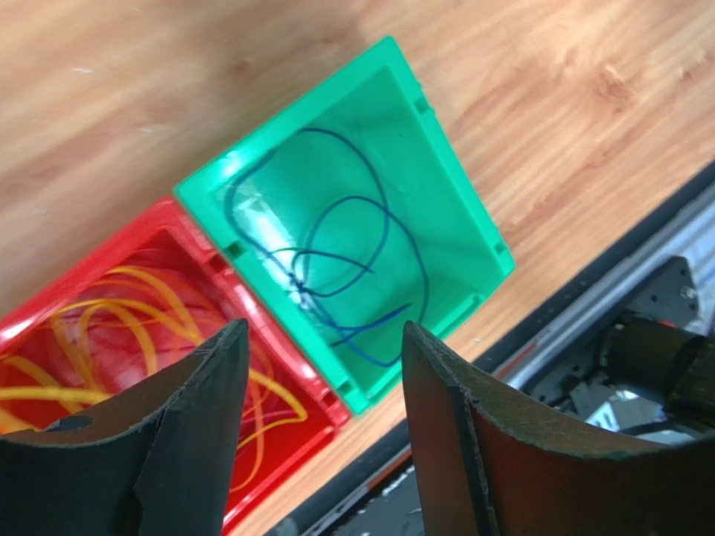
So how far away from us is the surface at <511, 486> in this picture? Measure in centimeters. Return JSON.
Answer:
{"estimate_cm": 6.3}
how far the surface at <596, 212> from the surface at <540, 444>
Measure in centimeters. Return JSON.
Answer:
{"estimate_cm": 39.0}
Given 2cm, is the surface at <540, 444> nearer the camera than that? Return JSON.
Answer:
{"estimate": false}
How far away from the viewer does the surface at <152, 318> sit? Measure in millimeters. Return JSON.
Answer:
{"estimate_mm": 227}
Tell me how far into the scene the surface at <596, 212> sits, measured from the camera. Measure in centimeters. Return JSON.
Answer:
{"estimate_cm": 40.5}
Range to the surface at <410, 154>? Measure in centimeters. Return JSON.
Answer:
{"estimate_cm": 25.8}
